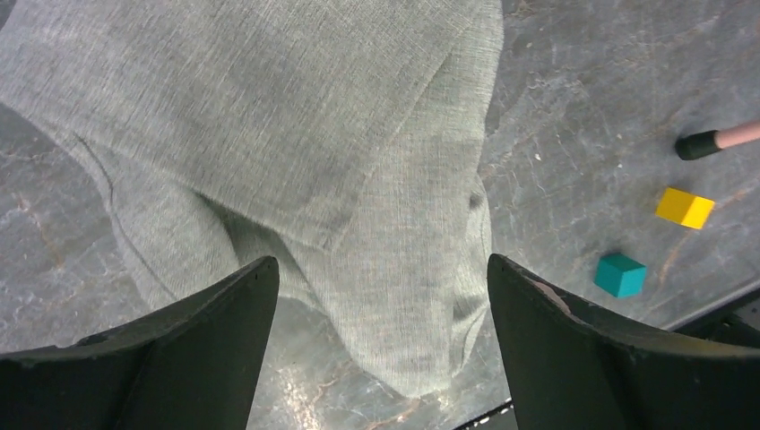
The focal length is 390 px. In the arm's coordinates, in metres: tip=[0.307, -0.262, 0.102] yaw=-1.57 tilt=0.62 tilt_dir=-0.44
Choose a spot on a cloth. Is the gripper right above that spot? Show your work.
Cloth: at (267, 123)
Going straight down, the gripper lands at: (348, 217)
Offset right in the image ~ -0.036 m
Offset up in the image ~ 0.048 m
Image right, in the arm's axes = (cos(yaw), sin(yaw)) = (cos(-1.57), sin(-1.57)) = (0.001, -1.000)
Image up, in the arm's axes = (-sin(yaw), cos(yaw)) = (1.000, 0.001)
Move = offset right * image right + offset up * image up = -0.036 * (0.001, -1.000) + 0.048 * (1.000, 0.001) = (0.048, 0.036) m
New position = tip + move = (0.307, -0.262) + (0.048, 0.036) = (0.355, -0.226) m
Length of the move = sqrt(0.048**2 + 0.036**2) = 0.060 m
Lined up (within 0.02 m)? 0.060 >= 0.02, so no
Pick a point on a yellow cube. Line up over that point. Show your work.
Yellow cube: at (685, 208)
Going straight down, the gripper lands at: (348, 217)
Offset right in the image ~ 0.280 m
Offset up in the image ~ -0.028 m (as if seen from straight overhead; perspective puts the point's pixel above the landing spot)
Image right, in the arm's axes = (cos(yaw), sin(yaw)) = (cos(-1.57), sin(-1.57)) = (0.001, -1.000)
Image up, in the arm's axes = (-sin(yaw), cos(yaw)) = (1.000, 0.001)
Move = offset right * image right + offset up * image up = 0.280 * (0.001, -1.000) + (-0.028) * (1.000, 0.001) = (-0.028, -0.280) m
New position = tip + move = (0.307, -0.262) + (-0.028, -0.280) = (0.279, -0.542) m
Length of the move = sqrt((-0.028)**2 + (-0.280)**2) = 0.281 m
Lined up already (within 0.02 m)? 0.281 >= 0.02, so no
